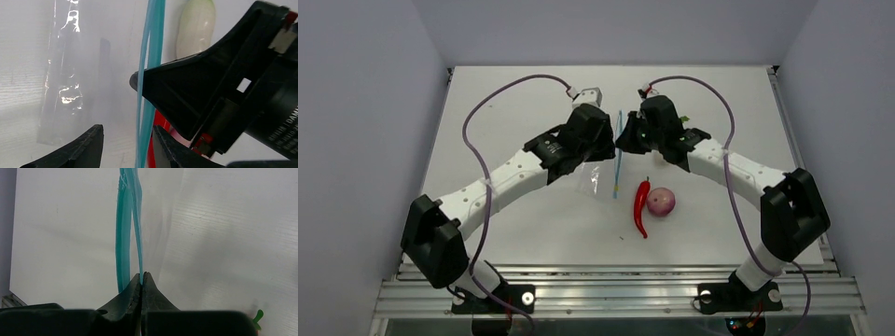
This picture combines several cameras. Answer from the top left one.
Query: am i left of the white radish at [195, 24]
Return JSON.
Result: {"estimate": true}
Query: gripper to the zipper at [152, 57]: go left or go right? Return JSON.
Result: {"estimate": "right"}
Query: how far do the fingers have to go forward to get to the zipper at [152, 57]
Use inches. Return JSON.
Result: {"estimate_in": 2.3}
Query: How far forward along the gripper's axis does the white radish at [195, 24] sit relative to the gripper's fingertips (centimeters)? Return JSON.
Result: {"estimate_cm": 22.2}
